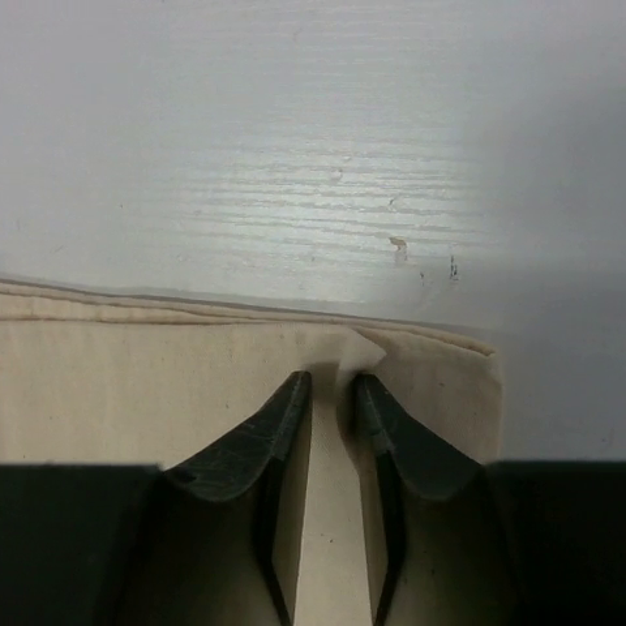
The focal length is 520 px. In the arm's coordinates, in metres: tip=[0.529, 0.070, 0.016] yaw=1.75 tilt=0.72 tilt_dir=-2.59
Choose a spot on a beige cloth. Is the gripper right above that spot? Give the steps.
Beige cloth: pixel (37, 374)
Spot straight below the gripper: (329, 370)
Offset right in the image ≈ -0.111 m
Offset up in the image ≈ -0.011 m
Image right, in the arm's axes = (cos(yaw), sin(yaw)) = (cos(1.75), sin(1.75)) = (-0.178, 0.984)
Image up, in the arm's axes = (-sin(yaw), cos(yaw)) = (-0.984, -0.178)
Move = offset right × image right + offset up × image up = -0.111 × (-0.178, 0.984) + (-0.011) × (-0.984, -0.178) = (0.031, -0.107) m
New position = tip + move = (0.529, 0.070) + (0.031, -0.107) = (0.560, -0.037) m
Length of the move = √(0.031² + (-0.107)²) = 0.111 m
Lined up (within 0.02 m)? 0.111 ≥ 0.02, so no
